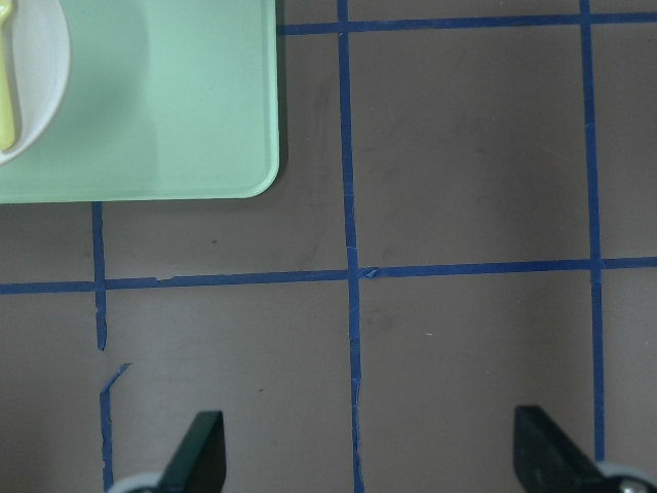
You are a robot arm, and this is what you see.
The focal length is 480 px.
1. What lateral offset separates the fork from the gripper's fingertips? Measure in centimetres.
28.0 cm to the left
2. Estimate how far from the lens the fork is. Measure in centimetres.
approx. 39.0 cm
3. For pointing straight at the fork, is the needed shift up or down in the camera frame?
up
